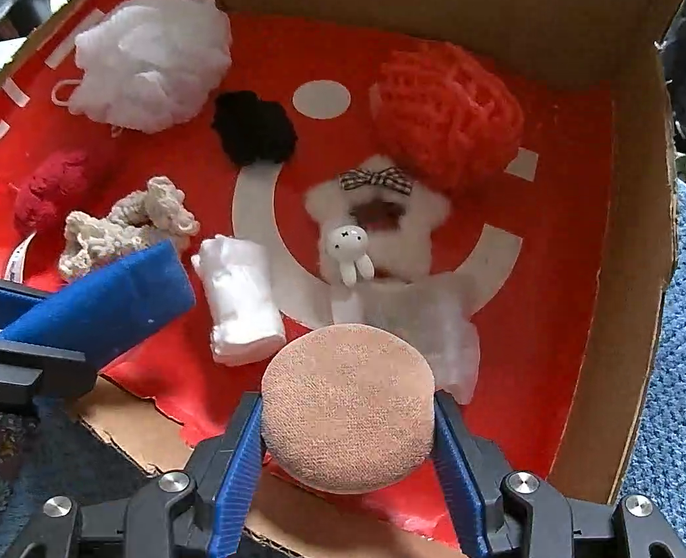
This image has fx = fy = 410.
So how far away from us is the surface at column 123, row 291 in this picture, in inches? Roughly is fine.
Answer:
5 in
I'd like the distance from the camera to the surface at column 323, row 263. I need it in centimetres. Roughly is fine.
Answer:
16 cm
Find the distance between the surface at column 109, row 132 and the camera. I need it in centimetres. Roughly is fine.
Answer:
20 cm
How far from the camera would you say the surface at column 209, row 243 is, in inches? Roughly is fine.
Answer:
6 in
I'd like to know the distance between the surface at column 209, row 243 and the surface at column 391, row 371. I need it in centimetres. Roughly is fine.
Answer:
9 cm
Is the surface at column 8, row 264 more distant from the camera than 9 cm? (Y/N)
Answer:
Y
